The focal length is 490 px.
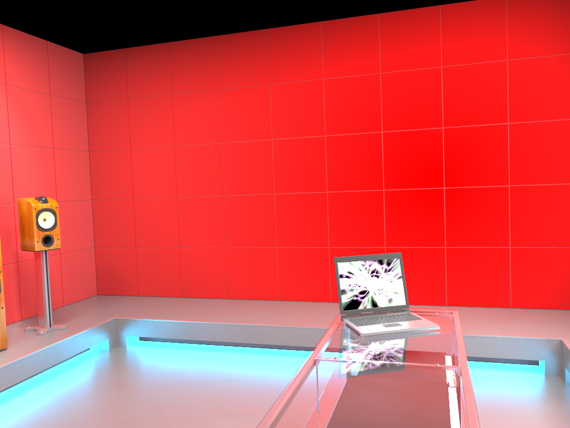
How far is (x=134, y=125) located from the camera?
16.2ft

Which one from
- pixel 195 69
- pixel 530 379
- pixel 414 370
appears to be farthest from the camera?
pixel 195 69

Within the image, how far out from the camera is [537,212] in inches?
155

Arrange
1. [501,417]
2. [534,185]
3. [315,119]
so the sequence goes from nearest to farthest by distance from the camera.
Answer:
[501,417]
[534,185]
[315,119]

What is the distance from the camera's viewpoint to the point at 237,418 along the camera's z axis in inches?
111

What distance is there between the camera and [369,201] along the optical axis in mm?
4314

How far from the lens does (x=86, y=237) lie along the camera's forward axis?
5.05 m

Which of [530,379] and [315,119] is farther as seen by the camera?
[315,119]

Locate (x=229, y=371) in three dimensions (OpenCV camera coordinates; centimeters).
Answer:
(-40, 113, 354)

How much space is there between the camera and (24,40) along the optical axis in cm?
433

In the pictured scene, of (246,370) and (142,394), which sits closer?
(142,394)

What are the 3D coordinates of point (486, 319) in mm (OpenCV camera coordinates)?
(1525, 799, 3740)

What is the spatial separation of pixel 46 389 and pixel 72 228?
1900 mm

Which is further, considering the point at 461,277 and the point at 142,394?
the point at 461,277

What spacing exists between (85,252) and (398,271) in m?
3.74

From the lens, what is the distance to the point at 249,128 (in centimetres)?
460

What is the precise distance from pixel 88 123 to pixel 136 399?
308 centimetres

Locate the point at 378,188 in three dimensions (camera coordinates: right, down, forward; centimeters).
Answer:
(81, -22, 428)

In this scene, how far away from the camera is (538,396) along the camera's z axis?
2.96 metres

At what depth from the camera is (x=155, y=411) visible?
2.95 m

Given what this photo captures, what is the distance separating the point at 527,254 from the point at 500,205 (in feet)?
1.47

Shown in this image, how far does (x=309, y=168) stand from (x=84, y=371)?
2459mm

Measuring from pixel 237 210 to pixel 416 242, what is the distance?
1.66m
